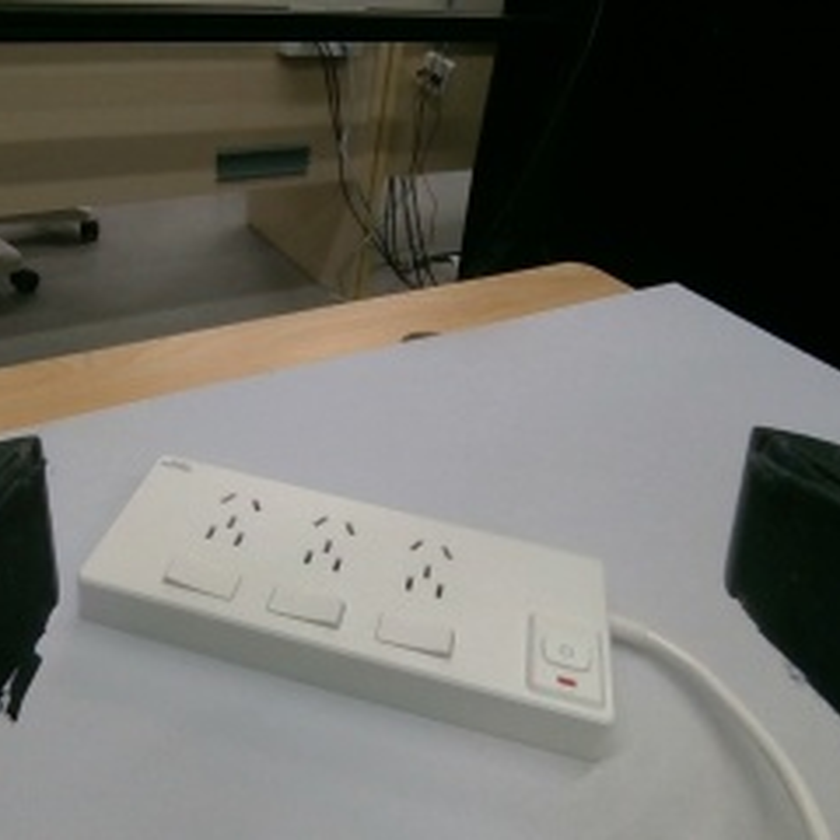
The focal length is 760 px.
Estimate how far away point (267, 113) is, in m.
1.524
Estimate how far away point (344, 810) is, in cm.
26.5
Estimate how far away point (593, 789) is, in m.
0.279
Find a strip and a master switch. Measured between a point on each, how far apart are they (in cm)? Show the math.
Strip: pixel (351, 593), depth ~ 31.2 cm
Master switch: pixel (565, 659), depth ~ 29.3 cm
Gap in the image plane ~ 8.4 cm
Depth gap = 31.2 - 29.3 = 1.9 cm
Total distance = sqrt(gap in the image plane**2 + depth gap**2) = sqrt(8.4**2 + 1.9**2) = 8.6 cm
